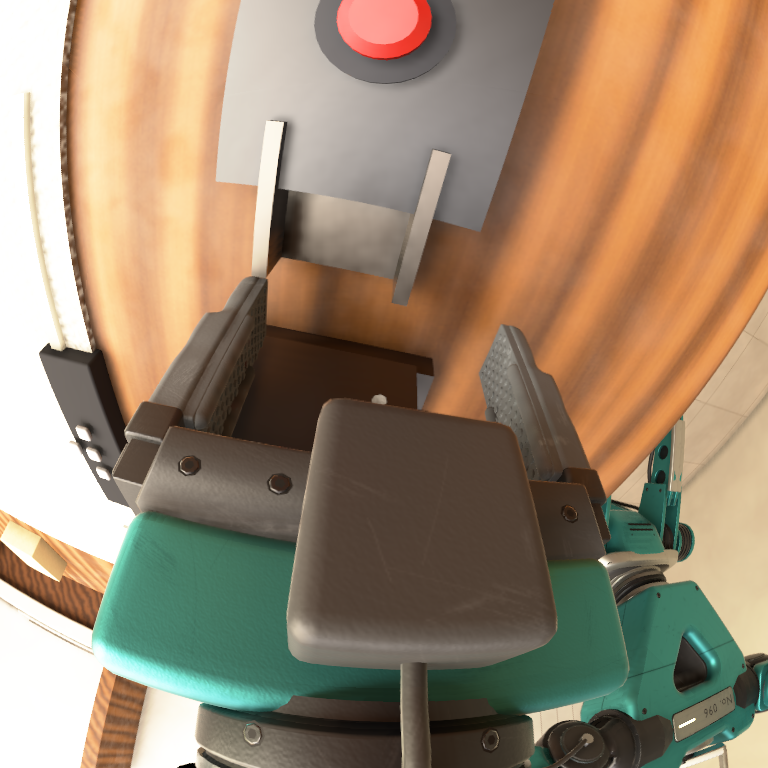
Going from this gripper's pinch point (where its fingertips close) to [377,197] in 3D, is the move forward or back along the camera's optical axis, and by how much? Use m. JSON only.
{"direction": "back", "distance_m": 0.032}

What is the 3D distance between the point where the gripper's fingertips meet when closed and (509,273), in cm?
6.4

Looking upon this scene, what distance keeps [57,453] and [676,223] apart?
497mm

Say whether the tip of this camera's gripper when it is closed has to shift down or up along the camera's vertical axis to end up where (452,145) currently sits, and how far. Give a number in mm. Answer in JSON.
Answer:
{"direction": "up", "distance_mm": 57}

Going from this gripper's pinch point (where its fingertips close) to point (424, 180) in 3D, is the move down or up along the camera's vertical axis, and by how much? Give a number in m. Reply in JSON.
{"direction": "up", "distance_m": 0.045}

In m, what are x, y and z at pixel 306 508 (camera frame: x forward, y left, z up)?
(0.043, 0.009, -0.015)

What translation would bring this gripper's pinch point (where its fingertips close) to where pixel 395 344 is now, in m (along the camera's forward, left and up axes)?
(0.035, -0.007, -0.003)

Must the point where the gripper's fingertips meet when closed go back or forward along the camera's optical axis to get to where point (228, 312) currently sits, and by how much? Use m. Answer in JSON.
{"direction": "back", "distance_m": 0.038}

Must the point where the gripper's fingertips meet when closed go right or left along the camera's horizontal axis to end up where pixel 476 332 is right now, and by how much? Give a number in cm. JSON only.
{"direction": "right", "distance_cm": 4.6}

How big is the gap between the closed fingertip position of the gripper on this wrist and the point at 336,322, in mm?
36

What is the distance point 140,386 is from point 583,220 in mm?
269

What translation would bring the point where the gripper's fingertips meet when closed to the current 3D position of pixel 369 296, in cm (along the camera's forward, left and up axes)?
(1.9, 0.6, 1.7)

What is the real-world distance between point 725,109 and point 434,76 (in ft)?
0.466

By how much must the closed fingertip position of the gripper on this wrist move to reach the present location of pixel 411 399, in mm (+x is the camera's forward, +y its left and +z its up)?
(6, -13, -29)

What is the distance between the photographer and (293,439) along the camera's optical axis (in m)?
0.132

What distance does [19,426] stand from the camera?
25.8 centimetres

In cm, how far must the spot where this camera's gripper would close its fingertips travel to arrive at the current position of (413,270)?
2.9

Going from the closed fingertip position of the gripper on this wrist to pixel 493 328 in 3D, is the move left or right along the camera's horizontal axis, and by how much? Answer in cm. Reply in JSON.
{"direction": "right", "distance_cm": 5.5}

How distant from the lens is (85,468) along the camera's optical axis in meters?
0.286

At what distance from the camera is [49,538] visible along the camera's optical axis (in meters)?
0.489
